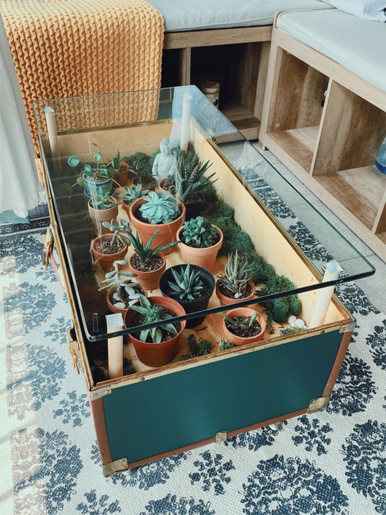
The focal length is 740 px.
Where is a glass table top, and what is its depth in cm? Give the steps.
Pixel: (182, 210)
Endpoints: (42, 147), (364, 276)
Size in the image = sqrt((364 - 42)**2 + (276 - 147)**2) = 347 px
Real size ~ 74.5 cm
Distance from the camera = focal length * real size / size in the image = 740 * 74.5 / 347 = 158.9 cm
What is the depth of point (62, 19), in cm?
194.6
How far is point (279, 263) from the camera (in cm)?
149.2
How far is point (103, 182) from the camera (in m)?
1.653
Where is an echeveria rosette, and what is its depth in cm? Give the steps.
Pixel: (160, 208)
Endpoints: (140, 206), (180, 210)
Size in the image = sqrt((180 - 140)**2 + (210 - 206)**2) = 40 px
Real size ~ 8.5 cm
Distance from the camera = focal length * real size / size in the image = 740 * 8.5 / 40 = 157.2 cm
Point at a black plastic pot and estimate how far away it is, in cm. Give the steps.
Pixel: (193, 303)
Endpoints: (175, 266), (204, 318)
Size in the image = sqrt((204 - 175)**2 + (318 - 266)**2) = 60 px
Real size ~ 12.0 cm
Distance from the camera = focal length * real size / size in the image = 740 * 12.0 / 60 = 148.0 cm
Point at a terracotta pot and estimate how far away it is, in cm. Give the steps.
Pixel: (163, 347)
Endpoints: (151, 366), (165, 297)
Size in the image = sqrt((165 - 151)**2 + (366 - 297)**2) = 70 px
Real size ~ 13.7 cm
Distance from the camera = focal length * real size / size in the image = 740 * 13.7 / 70 = 144.8 cm
